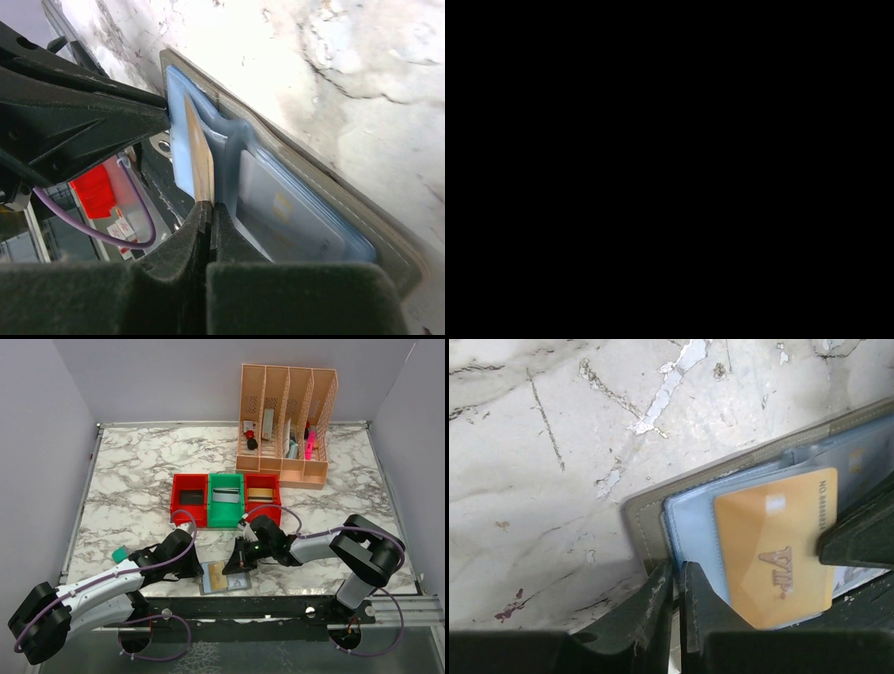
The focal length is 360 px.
Query: What is the projected distance from the fingertips to the gold credit card at x=773, y=553 along the approach direction, in m? Answer in a sentence.
Result: In the pointing direction, the distance still to close between the jaws and the gold credit card at x=773, y=553 is 0.014 meters.
Query: right shift needed to reach the gold credit card at x=773, y=553? Return a boolean.
Result: True
